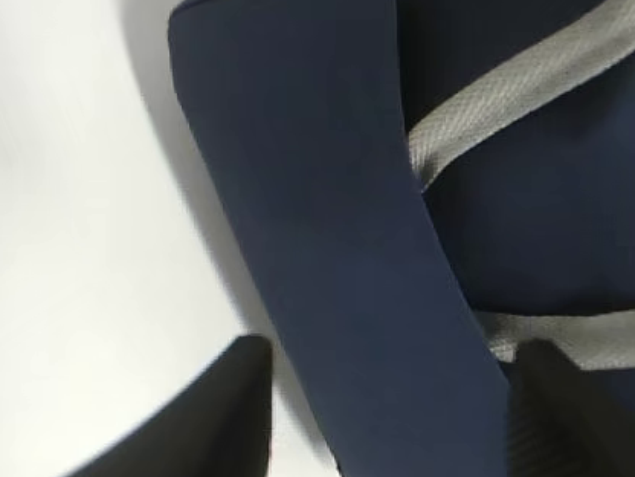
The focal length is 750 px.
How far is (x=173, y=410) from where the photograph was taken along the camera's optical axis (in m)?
0.094

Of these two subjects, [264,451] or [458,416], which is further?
[458,416]

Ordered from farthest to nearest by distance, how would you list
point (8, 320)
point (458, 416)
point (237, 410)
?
1. point (8, 320)
2. point (458, 416)
3. point (237, 410)

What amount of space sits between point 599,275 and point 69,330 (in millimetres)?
255

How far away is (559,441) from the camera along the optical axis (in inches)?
3.66

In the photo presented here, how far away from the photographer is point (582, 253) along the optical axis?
202mm

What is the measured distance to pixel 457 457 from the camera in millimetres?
261

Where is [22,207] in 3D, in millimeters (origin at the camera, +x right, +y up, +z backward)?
(-135, 15, -360)

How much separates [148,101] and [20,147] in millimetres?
62

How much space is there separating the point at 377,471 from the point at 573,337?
4.65 inches

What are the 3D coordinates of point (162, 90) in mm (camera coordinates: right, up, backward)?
(-77, 74, -384)

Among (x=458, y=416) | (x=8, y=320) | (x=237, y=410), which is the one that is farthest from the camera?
(x=8, y=320)

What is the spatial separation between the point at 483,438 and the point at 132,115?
9.26 inches

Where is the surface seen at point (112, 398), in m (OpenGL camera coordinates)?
(-0.096, -0.075, -0.371)

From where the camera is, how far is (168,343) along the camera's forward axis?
381mm

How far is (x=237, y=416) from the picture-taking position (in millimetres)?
95

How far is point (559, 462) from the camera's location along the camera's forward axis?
9.3 cm

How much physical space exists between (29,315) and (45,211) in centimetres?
4.8

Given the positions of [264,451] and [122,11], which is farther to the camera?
[122,11]

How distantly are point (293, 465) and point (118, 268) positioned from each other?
13.7 centimetres

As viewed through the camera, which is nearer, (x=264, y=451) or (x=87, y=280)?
(x=264, y=451)

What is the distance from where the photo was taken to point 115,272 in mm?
374

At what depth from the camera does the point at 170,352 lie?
38.2 cm
